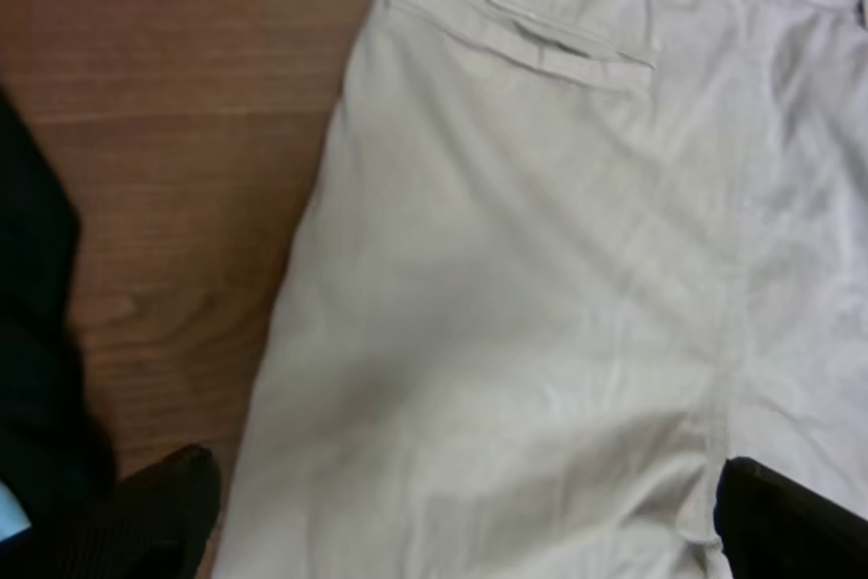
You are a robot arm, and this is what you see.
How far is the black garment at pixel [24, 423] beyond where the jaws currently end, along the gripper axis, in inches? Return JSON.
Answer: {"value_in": 4.5}
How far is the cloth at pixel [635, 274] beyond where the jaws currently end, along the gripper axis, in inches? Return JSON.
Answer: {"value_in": 8.0}
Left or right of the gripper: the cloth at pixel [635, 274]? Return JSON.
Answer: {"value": "right"}
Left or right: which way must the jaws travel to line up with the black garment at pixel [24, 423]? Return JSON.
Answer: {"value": "left"}
